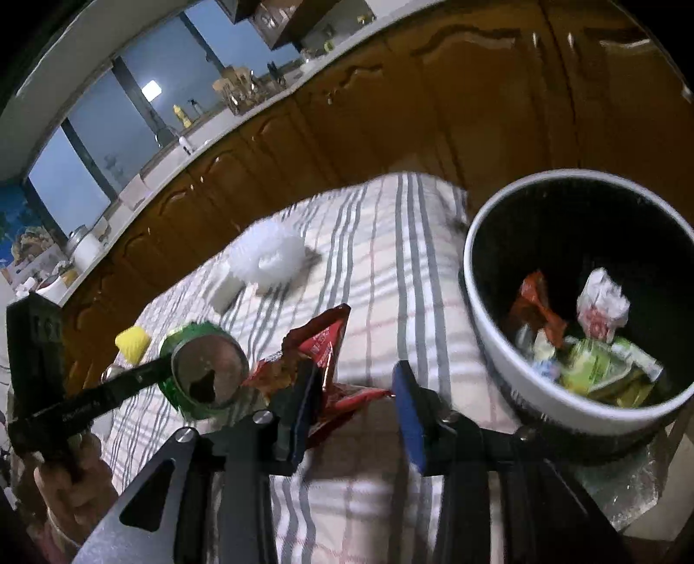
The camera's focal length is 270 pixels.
The distance from the camera to the spot at pixel (289, 186) comes out to 141.2cm.
Looking at the spot at pixel (375, 276) and the red snack wrapper at pixel (320, 347), what sits nearer the lens is the red snack wrapper at pixel (320, 347).
In the real scene, the red snack wrapper at pixel (320, 347) and the spot at pixel (307, 513) are separated by 9.7cm, point to point.
